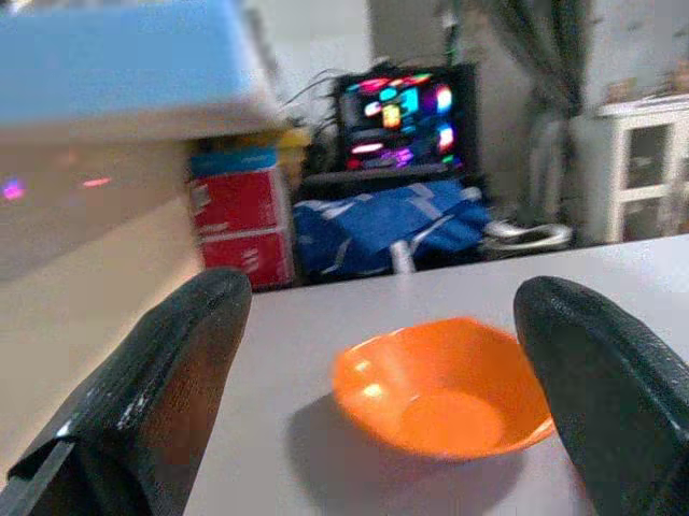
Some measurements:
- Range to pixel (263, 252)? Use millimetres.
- Around 794 mm.
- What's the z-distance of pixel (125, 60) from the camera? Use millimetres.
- The depth is 148 mm.
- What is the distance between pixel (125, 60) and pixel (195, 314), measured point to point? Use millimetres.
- It comes to 117 mm.
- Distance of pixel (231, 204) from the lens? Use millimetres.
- Estimated at 775 mm.
